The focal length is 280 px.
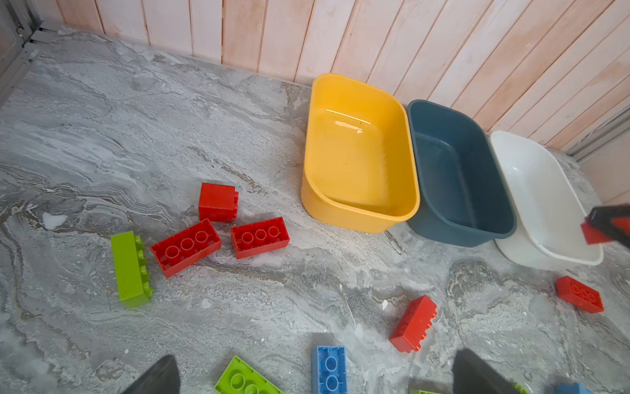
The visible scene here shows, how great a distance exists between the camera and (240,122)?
43.7 centimetres

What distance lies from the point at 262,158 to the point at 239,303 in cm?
19.5

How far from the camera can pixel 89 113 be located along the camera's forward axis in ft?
1.212

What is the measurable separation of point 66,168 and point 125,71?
0.172m

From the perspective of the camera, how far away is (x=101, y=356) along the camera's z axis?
24.9 centimetres

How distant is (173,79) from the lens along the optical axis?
44.1cm

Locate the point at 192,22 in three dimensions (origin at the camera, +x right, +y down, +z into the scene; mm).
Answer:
(-200, -265, 464)

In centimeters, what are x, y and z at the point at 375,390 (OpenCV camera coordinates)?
(6.7, 20.1, 30.1)

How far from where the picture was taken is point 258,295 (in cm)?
31.6

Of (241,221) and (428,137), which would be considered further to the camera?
(428,137)

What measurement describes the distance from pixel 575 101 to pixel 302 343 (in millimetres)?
762

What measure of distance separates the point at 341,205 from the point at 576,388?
372mm

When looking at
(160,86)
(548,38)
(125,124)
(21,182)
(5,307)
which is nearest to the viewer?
(5,307)

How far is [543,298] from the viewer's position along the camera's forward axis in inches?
17.28

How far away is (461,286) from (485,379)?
1.229 ft

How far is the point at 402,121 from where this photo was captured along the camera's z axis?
45.5cm

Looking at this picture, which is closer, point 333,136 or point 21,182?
point 21,182

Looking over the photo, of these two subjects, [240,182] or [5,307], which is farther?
[240,182]

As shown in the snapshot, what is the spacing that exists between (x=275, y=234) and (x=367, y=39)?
37.2cm

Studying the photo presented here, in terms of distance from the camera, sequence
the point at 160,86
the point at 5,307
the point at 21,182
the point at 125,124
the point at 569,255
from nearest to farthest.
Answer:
the point at 5,307
the point at 21,182
the point at 125,124
the point at 160,86
the point at 569,255

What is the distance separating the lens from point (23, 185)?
30.3 cm

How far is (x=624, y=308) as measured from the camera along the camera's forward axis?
0.483 m

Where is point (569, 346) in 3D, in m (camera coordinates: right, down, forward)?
(0.383, 0.211, 0.407)
